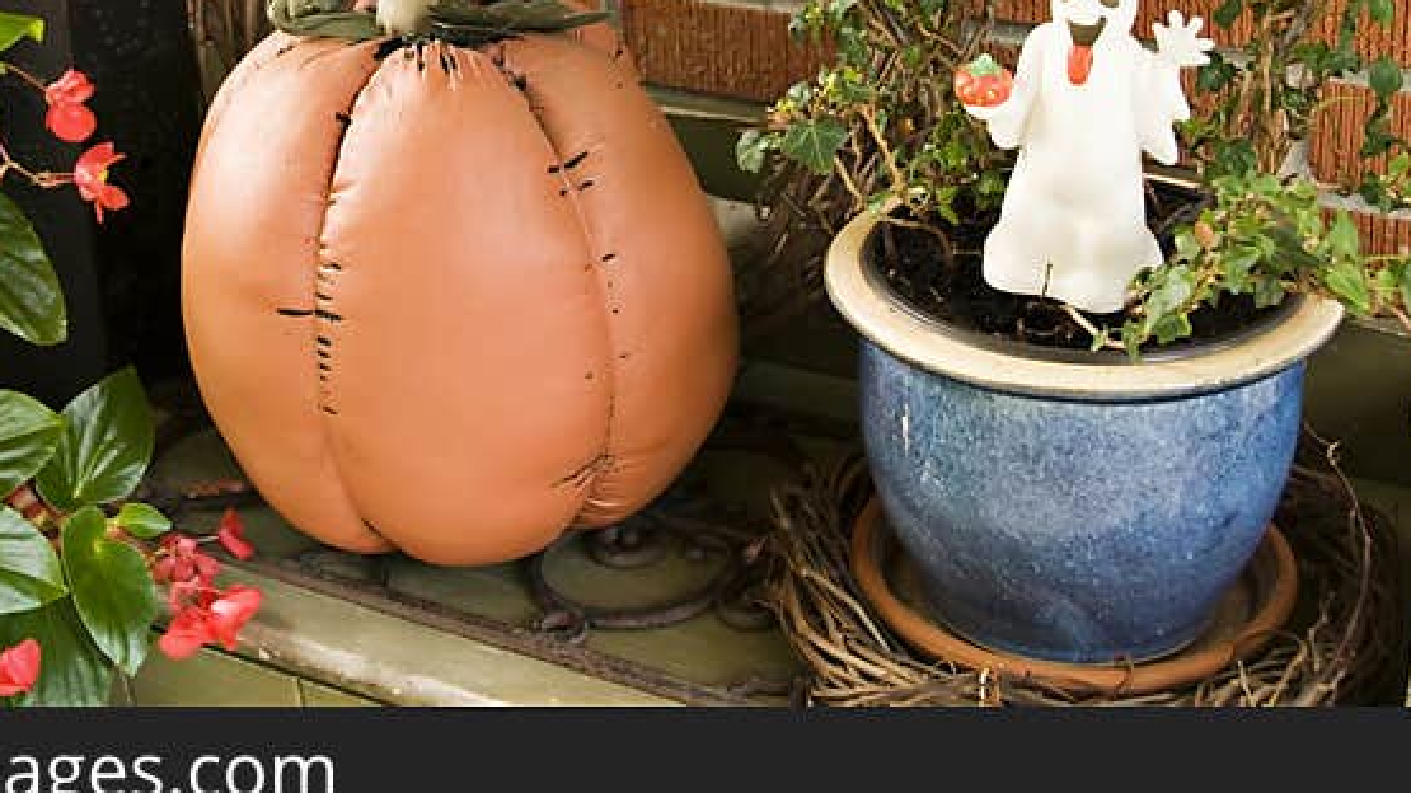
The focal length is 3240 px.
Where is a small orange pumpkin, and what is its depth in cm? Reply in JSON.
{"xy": [453, 288], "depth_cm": 151.6}
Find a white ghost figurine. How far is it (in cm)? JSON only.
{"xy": [1086, 138], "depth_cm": 140.6}
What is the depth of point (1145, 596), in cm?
142.2
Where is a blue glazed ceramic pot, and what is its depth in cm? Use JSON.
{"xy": [1074, 468], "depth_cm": 138.6}
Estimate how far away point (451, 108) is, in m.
1.526
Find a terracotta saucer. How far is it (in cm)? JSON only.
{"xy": [1170, 672], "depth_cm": 143.8}
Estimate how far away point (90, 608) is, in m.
1.478
